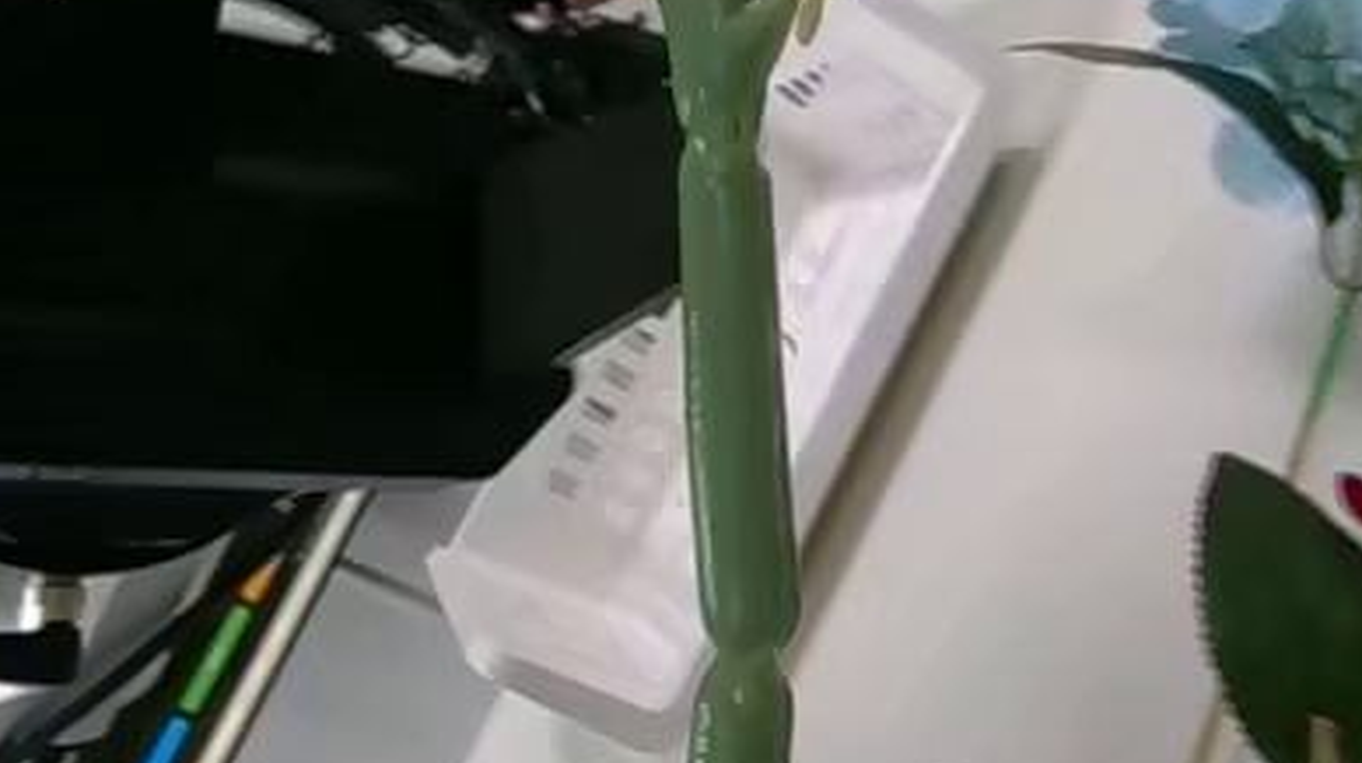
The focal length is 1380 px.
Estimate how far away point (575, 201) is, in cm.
18.8
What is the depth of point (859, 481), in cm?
63.8
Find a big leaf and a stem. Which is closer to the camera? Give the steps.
Big leaf: at (1286, 614), depth ≈ 26.4 cm
Stem: at (1209, 754), depth ≈ 36.1 cm
Compare the depths: 26.4 < 36.1
Closer to the camera: big leaf
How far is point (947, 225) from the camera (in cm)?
63.3
